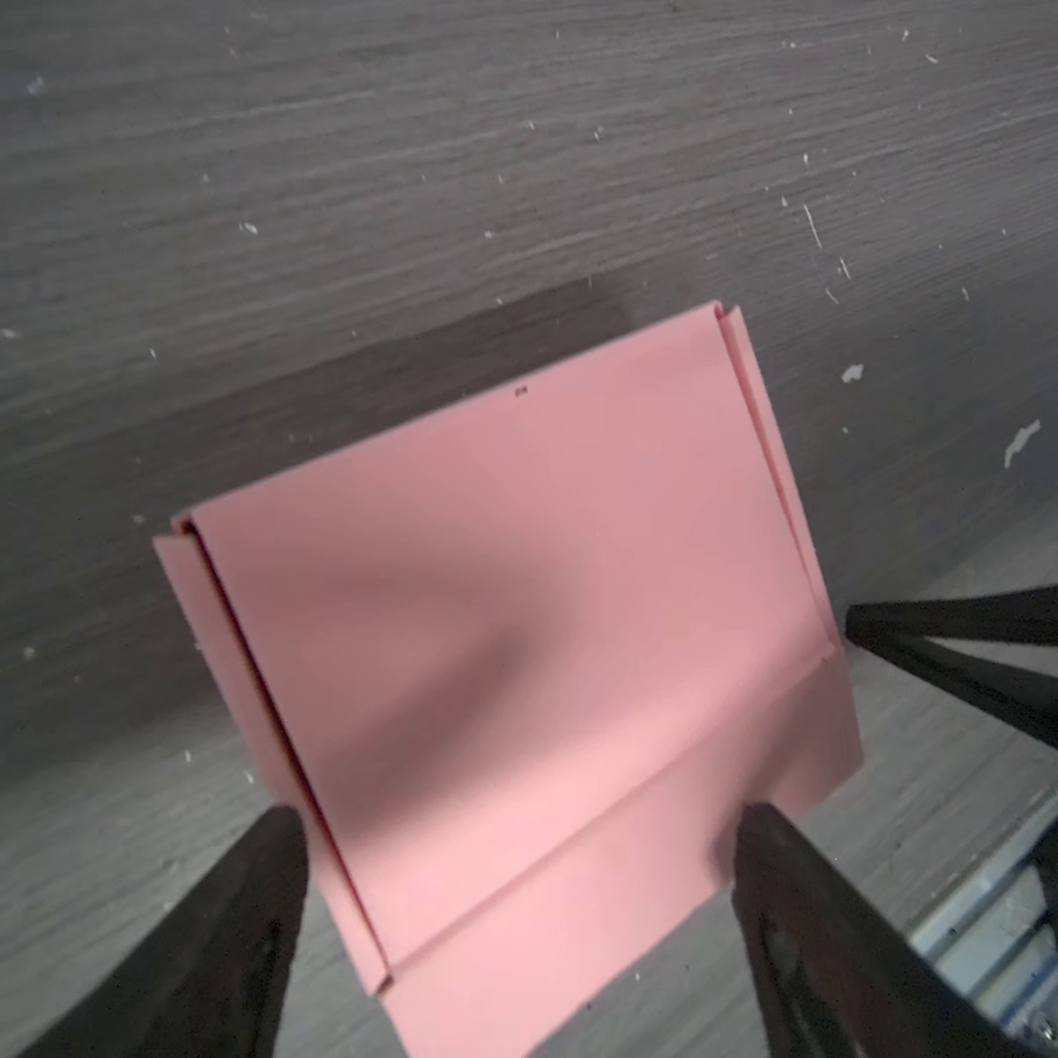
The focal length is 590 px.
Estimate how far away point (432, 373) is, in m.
0.18
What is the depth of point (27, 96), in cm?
14.2
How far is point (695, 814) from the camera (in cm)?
14.7
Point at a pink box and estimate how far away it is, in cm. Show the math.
Pixel: (513, 619)
Edges: (440, 411), (651, 946)
Size in the image = √((651 - 440)² + (946 - 411)²) = 575 px
Actual size ≈ 12.9 cm
Distance from the camera = focal length × actual size / size in the image = 590 × 12.9 / 575 = 13.2 cm
